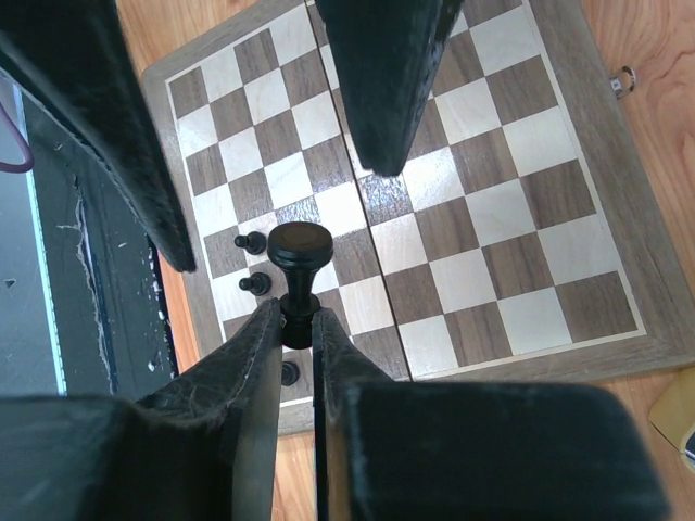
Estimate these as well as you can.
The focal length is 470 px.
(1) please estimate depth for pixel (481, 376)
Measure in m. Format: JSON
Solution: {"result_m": 0.262}
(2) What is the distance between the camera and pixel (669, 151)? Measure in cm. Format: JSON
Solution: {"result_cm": 25.9}
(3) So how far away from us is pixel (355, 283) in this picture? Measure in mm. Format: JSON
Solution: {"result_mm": 287}
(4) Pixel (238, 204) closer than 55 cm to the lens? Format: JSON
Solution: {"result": true}
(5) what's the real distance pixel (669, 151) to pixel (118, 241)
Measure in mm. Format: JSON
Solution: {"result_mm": 389}
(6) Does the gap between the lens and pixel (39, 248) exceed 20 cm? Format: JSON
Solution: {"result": true}
